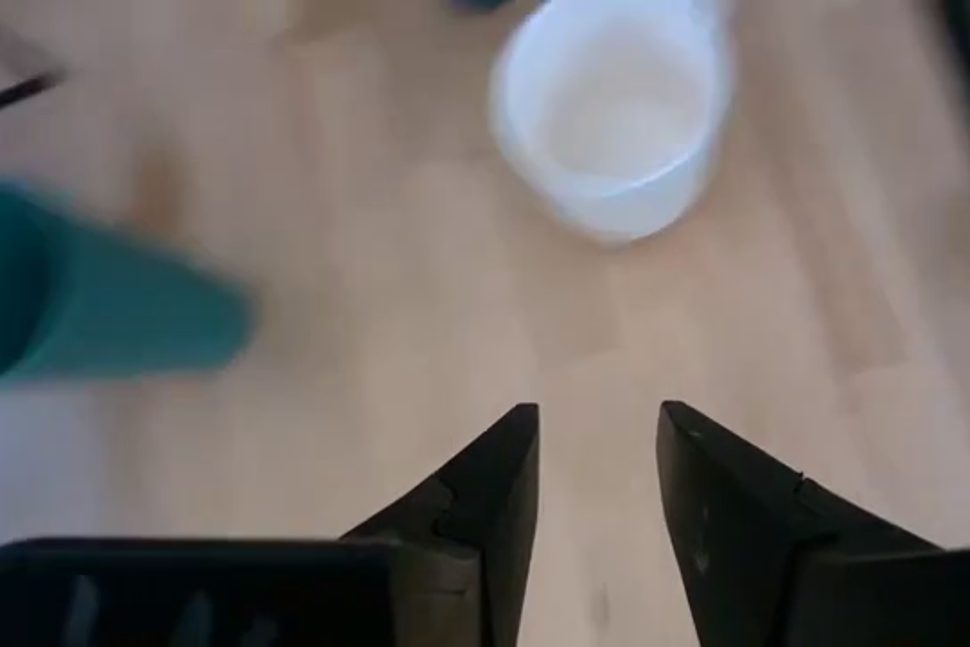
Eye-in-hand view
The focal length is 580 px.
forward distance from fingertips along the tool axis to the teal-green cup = 4.6 inches
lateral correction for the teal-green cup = Left
